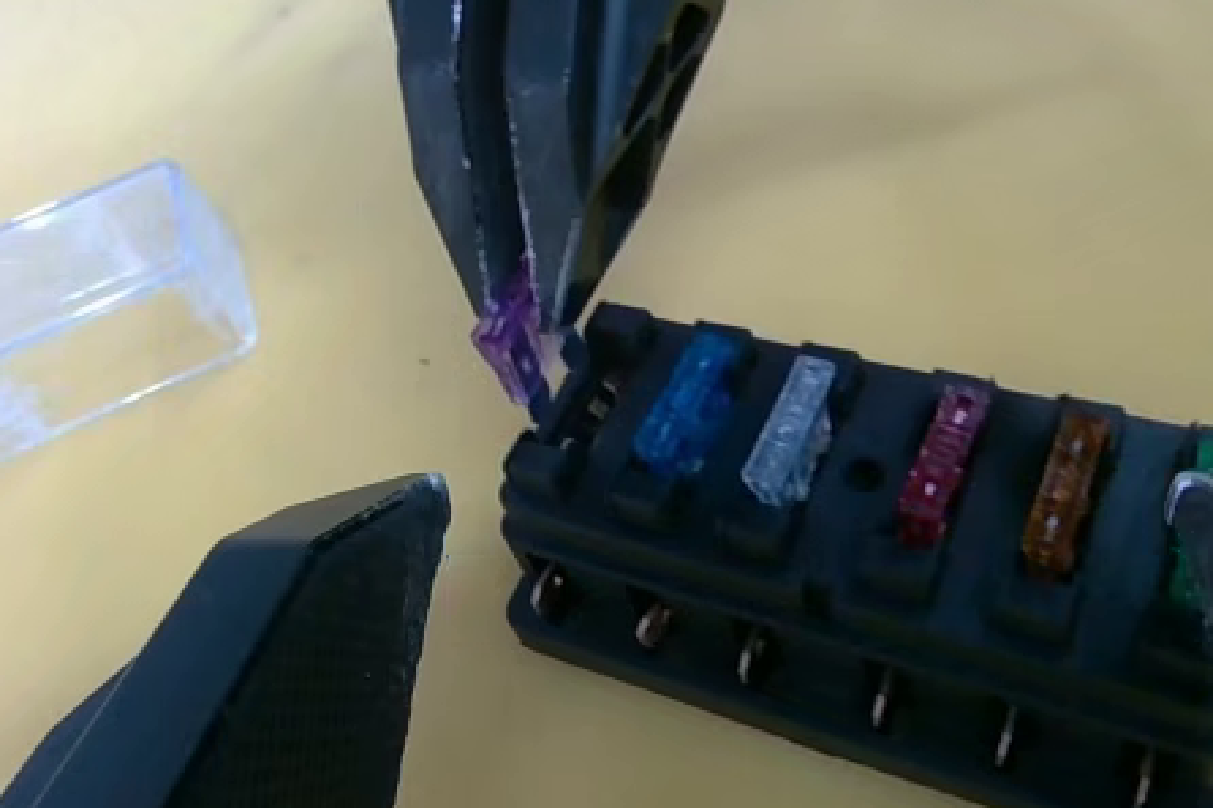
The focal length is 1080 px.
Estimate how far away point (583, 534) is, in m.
0.137
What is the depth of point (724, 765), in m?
0.137
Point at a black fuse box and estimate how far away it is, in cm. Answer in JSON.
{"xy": [1053, 703], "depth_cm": 11.7}
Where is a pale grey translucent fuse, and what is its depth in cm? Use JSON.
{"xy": [790, 450], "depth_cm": 13.1}
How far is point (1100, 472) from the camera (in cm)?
12.6
